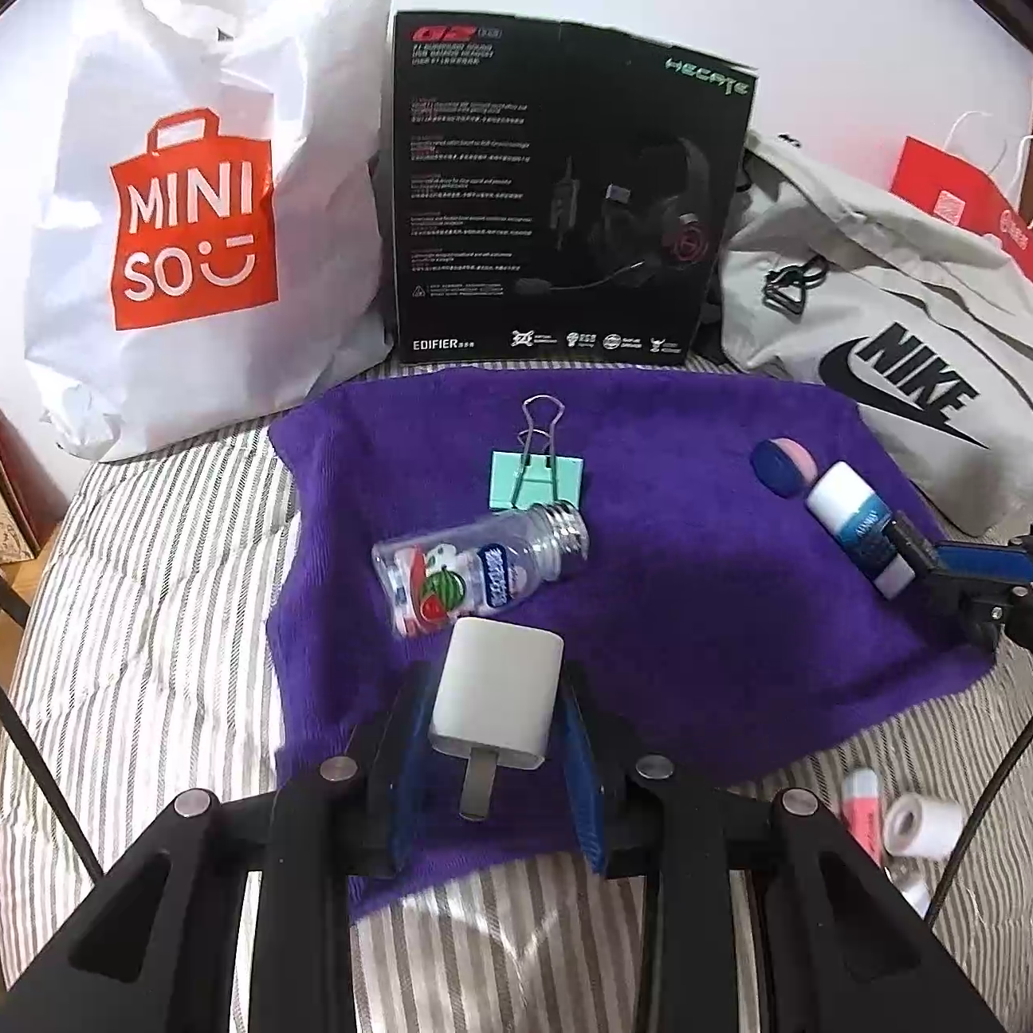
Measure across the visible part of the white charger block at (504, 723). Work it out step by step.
Actual size ~ 2.5 cm
Edges: (433, 711), (548, 731)
Size in the image = sqrt((548 - 433)**2 + (731 - 711)**2) = 117 px
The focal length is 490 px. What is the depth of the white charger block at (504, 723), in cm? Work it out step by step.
Depth = focal length * actual size / size in the image = 490 * 2.5 / 117 = 10.5 cm
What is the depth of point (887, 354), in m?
0.232
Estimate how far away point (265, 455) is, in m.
0.257
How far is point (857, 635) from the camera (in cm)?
19.4
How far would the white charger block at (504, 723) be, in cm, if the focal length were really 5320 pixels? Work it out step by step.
Depth = focal length * actual size / size in the image = 5320 * 2.5 / 117 = 113.7 cm
